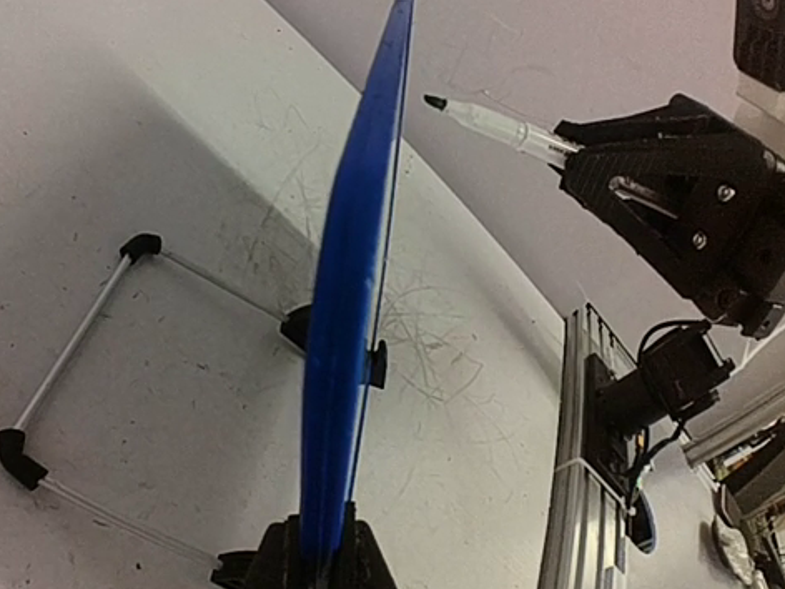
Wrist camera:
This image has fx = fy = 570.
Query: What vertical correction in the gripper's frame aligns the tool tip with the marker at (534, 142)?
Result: 4.4 centimeters up.
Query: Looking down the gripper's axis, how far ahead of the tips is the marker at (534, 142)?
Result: 11.5 centimeters.
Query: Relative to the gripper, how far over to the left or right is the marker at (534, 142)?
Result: 7.0 centimeters right.
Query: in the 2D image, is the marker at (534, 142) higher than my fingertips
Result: Yes.
